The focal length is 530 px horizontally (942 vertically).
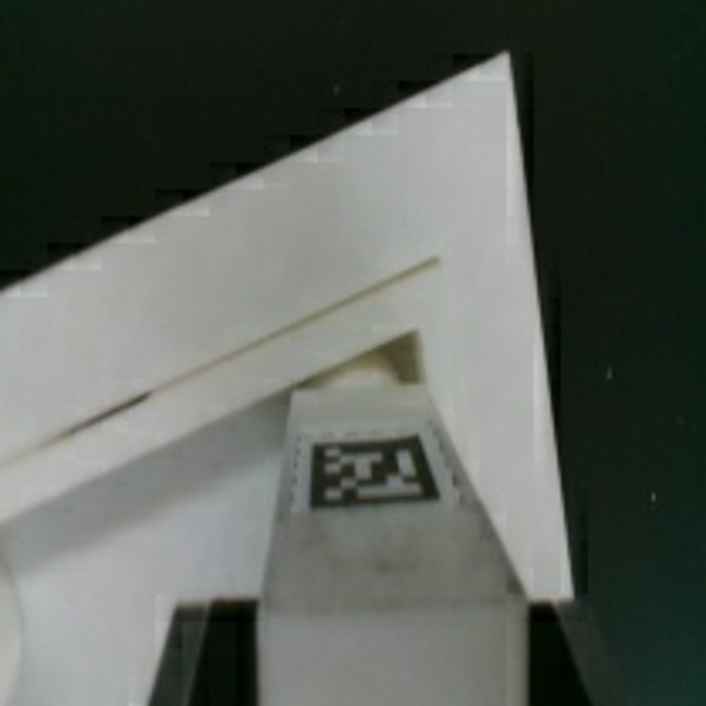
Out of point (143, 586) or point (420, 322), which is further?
point (143, 586)

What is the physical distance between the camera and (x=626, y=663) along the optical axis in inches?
6.43

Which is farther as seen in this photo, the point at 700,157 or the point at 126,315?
the point at 700,157

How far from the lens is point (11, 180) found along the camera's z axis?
14.4cm

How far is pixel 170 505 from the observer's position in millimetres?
152

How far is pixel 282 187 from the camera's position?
0.391 ft

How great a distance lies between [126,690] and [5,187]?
8.7 cm

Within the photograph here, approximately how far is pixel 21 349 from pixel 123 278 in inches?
0.97

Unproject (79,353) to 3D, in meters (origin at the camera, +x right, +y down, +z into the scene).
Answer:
(-0.062, 0.000, 0.122)

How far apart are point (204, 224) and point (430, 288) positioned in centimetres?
5.2

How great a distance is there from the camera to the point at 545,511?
0.415 feet

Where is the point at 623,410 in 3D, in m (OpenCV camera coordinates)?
(0.078, 0.009, 0.155)

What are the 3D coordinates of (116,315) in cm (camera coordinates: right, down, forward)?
(-5.4, -0.5, 12.1)

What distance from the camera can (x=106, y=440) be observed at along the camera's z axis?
123mm

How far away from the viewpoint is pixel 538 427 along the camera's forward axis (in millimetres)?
125

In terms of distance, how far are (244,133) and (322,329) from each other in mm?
44

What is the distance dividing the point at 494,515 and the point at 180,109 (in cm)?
10.0

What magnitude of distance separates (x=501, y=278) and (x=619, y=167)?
5.2 centimetres

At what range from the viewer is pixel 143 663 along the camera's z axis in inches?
6.15

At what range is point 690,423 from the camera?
15.6 centimetres

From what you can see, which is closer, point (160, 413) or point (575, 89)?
point (160, 413)
